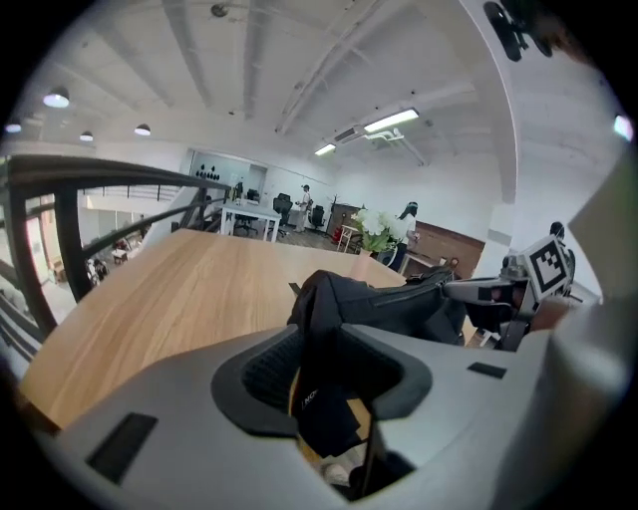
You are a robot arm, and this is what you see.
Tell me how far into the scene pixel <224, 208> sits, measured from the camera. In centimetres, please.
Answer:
169.8
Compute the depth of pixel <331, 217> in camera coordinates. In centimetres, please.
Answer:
553.9
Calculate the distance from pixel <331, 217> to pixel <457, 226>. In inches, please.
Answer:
158.7
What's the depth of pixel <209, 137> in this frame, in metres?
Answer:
3.542
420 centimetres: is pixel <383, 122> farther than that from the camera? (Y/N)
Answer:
N
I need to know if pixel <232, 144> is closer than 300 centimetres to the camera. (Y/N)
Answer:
N
